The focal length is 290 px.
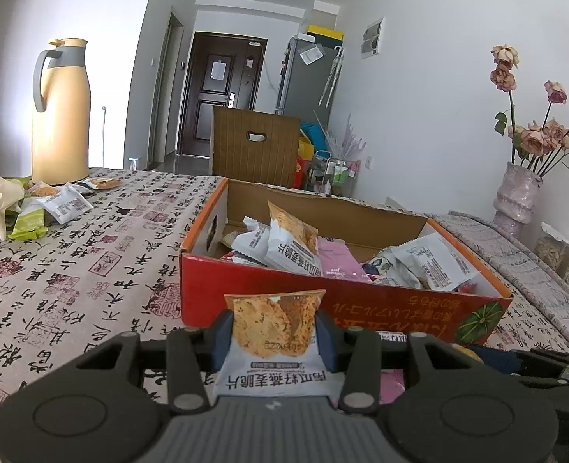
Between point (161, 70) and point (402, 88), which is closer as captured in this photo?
point (402, 88)

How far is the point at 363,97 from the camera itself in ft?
7.009

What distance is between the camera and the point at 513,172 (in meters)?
0.618

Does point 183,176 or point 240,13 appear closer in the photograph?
point 183,176

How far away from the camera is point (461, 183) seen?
1047 mm

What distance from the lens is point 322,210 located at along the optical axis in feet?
1.390

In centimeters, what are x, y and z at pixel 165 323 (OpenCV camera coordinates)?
(-9.9, 7.6, 22.0)

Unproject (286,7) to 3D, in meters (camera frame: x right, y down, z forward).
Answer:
(0.062, -3.418, 3.489)

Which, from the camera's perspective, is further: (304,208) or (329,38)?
(329,38)

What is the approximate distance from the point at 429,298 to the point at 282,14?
4.786 metres

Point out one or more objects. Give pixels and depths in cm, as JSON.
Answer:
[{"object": "worktop", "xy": [66, 277], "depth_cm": 23.5}, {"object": "white oat-crisp packet", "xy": [275, 351], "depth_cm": 12.0}]

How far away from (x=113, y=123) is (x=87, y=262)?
8.581ft

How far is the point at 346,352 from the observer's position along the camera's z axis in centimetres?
9.2

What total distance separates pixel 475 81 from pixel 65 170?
143.6 cm

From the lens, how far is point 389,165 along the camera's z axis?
1.666 metres

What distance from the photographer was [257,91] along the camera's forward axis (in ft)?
14.108

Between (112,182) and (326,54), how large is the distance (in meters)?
2.916

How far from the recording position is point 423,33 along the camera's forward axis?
1265mm
